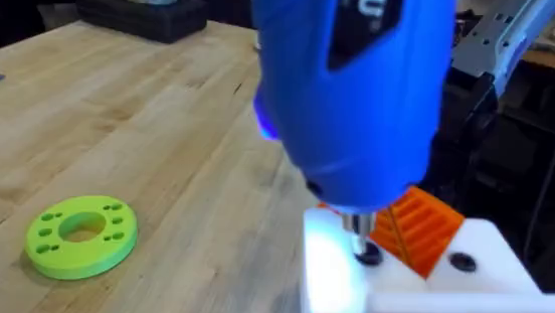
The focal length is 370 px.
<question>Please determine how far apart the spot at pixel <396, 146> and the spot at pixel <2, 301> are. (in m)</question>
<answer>The distance is about 0.335 metres.</answer>
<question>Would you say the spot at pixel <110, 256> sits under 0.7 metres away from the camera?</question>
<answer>Yes</answer>
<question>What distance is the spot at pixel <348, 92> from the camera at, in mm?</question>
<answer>Somewhere near 77 millimetres.</answer>
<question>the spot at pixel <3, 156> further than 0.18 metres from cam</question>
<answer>Yes</answer>
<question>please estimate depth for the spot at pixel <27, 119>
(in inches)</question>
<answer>It's 19.4 inches away.</answer>
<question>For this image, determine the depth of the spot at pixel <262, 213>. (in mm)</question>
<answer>Depth: 399 millimetres.</answer>
